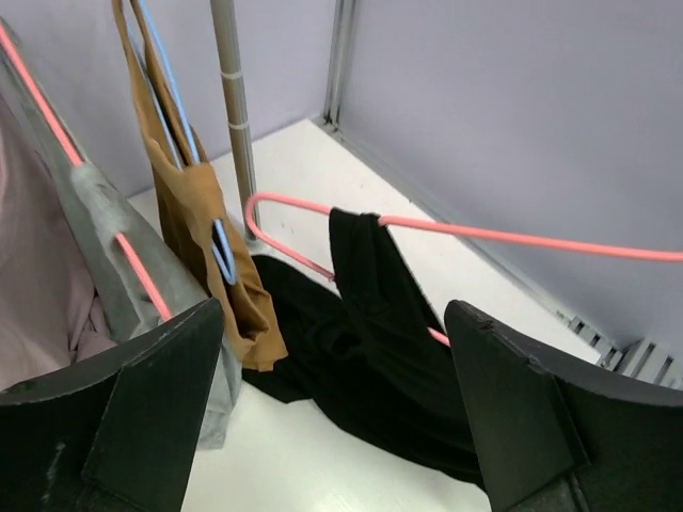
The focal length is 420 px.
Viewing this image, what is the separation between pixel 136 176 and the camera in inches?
27.08

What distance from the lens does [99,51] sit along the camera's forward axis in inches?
20.55

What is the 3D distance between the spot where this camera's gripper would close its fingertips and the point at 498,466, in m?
0.069

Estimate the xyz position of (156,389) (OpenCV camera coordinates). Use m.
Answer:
(-0.044, 0.031, 0.097)

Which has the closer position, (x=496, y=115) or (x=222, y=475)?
(x=222, y=475)

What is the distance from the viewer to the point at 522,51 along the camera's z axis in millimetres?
575

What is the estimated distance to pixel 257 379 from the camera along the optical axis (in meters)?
0.541

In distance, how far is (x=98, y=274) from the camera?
47.8 cm

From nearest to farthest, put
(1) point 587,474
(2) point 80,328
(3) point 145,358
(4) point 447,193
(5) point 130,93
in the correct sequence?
(1) point 587,474 → (3) point 145,358 → (2) point 80,328 → (5) point 130,93 → (4) point 447,193

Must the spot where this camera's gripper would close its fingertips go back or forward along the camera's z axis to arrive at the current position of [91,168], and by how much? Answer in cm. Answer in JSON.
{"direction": "forward", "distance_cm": 8.9}

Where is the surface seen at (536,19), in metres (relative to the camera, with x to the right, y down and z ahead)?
(0.255, -0.317, 0.542)

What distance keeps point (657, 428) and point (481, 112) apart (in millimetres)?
694

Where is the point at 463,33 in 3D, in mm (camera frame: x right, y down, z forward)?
(182, -342, 622)

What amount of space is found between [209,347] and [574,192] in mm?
642

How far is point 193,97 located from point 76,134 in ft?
0.597

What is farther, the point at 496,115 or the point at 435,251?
the point at 435,251

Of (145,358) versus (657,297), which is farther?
(657,297)

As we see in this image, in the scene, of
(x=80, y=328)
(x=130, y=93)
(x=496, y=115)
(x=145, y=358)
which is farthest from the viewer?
(x=496, y=115)

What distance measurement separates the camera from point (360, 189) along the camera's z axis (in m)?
0.784

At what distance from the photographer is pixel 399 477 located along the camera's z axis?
1.650 ft

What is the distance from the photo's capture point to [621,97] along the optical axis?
0.517 m

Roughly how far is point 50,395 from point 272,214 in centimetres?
66.5

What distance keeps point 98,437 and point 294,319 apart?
493 millimetres

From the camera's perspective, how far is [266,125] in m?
0.825

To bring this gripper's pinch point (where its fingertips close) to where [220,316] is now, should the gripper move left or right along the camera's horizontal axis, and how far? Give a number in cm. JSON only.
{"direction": "left", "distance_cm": 4.2}

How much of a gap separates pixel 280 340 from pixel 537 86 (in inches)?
19.81

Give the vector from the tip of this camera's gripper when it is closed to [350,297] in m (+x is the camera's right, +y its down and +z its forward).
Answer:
(0.006, 0.003, 0.103)
